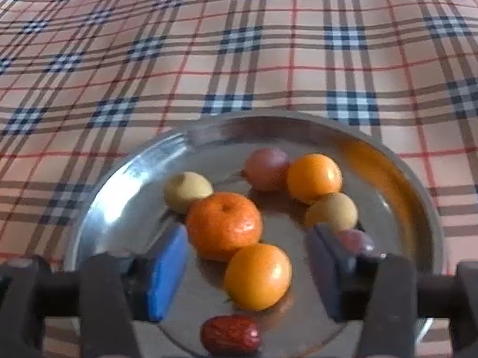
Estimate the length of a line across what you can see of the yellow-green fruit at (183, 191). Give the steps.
Actual size ≈ 2.9 cm
Opposite edges: (167, 204), (203, 176)
Size in the image = √((203 − 167)² + (204 − 176)²) = 46 px
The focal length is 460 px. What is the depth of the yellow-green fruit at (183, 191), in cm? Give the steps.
Depth = focal length × actual size ÷ size in the image = 460 × 2.9 ÷ 46 = 29.0 cm
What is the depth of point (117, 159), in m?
0.34
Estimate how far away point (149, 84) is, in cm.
40.8
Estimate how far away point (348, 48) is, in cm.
41.5
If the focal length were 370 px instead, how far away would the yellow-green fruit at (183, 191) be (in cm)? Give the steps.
Depth = focal length × actual size ÷ size in the image = 370 × 2.9 ÷ 46 = 23.3 cm
